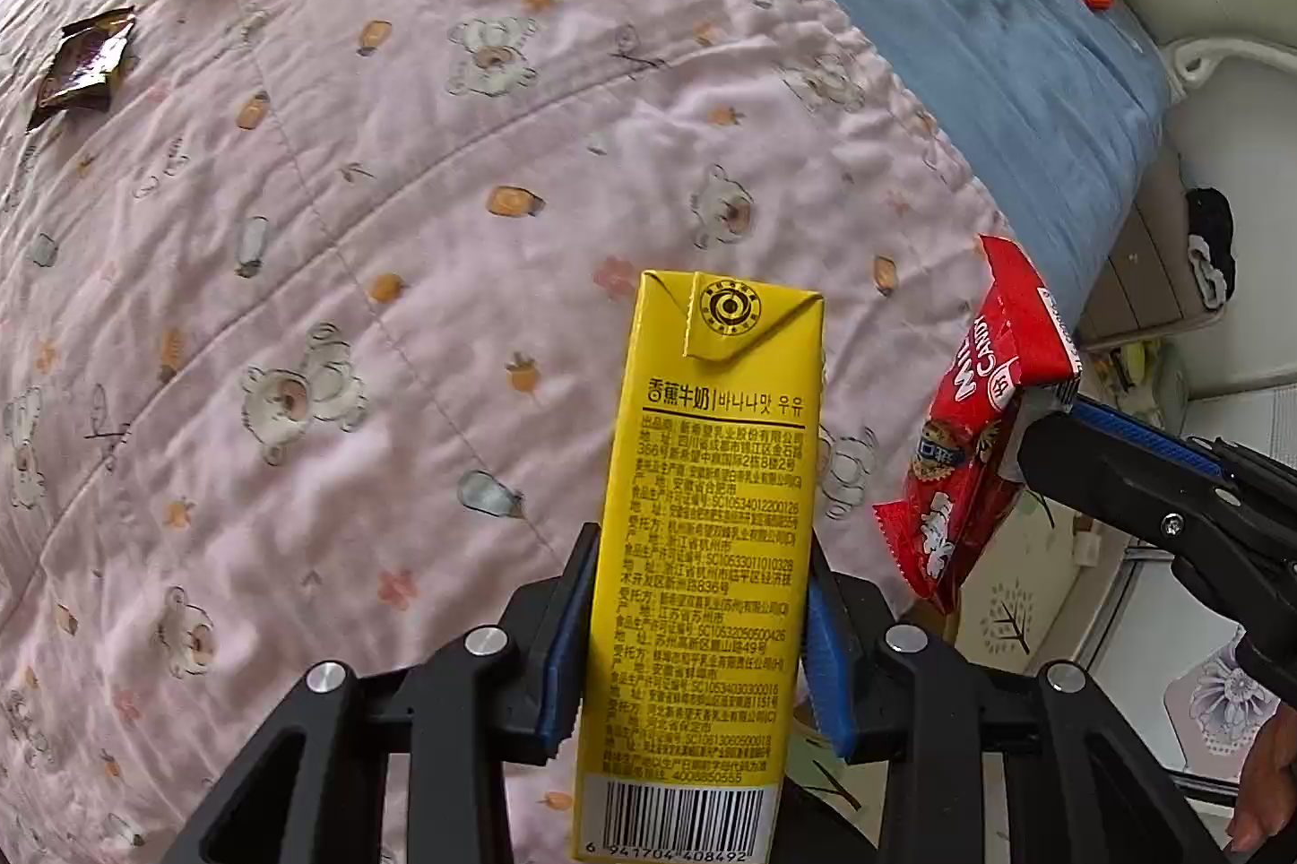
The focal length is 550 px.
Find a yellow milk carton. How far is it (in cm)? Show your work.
Pixel: (706, 517)
Opposite edges: (596, 562), (807, 583)
Span in the image = √((807 − 596)² + (583 − 562)²) = 212 px
True span ≈ 3.7 cm
Depth = focal length × true span ÷ span in the image = 550 × 3.7 ÷ 212 = 9.6 cm
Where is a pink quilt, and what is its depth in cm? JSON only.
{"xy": [336, 252], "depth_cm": 18.8}
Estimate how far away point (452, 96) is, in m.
0.21
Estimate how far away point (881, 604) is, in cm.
9.0
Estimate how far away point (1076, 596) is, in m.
1.08
